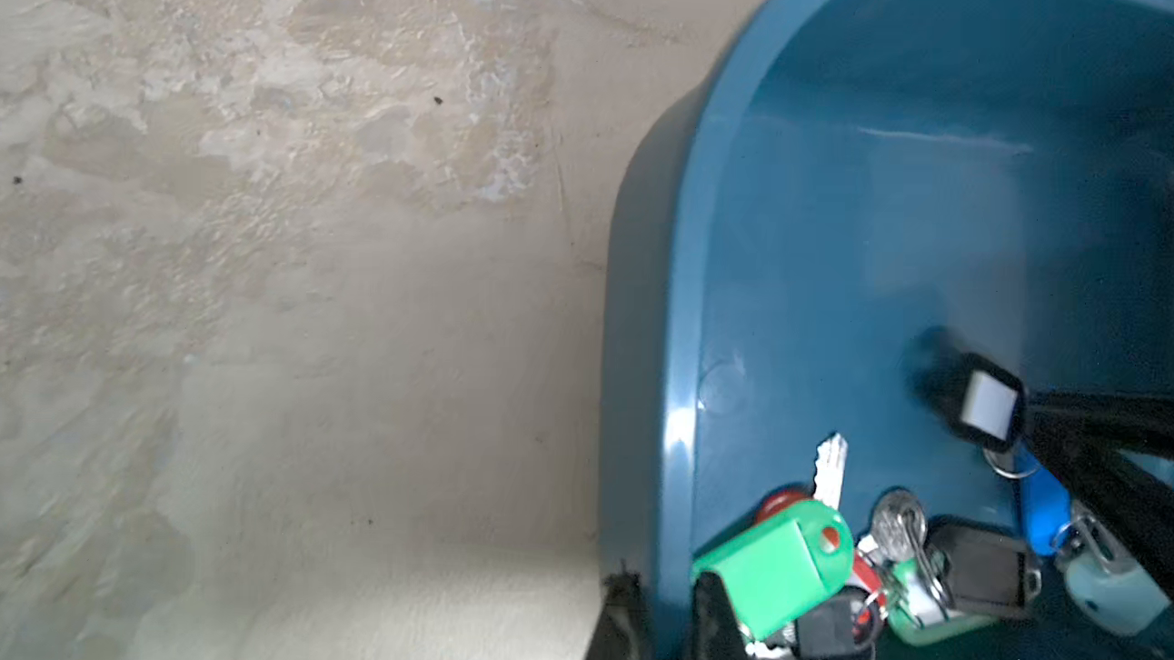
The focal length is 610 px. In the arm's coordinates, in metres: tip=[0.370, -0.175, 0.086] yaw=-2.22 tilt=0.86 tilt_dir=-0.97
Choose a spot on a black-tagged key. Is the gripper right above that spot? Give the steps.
Black-tagged key: pixel (986, 571)
Where the gripper would land: (581, 557)
Error right in the image ≈ 0.120 m
Error up in the image ≈ -0.007 m
Image right, in the arm's axes = (cos(yaw), sin(yaw)) = (cos(-2.22), sin(-2.22)) = (-0.605, -0.797)
Image up, in the arm's axes = (-sin(yaw), cos(yaw)) = (0.797, -0.605)
Move = error right * image right + error up * image up = 0.120 * (-0.605, -0.797) + (-0.007) * (0.797, -0.605) = (-0.078, -0.091) m
Target = tip + move = (0.370, -0.175) + (-0.078, -0.091) = (0.292, -0.266) m
Length of the move = sqrt((-0.078)^2 + (-0.091)^2) = 0.120 m
Lined up (within 0.02 m)? 0.120 >= 0.02, so no
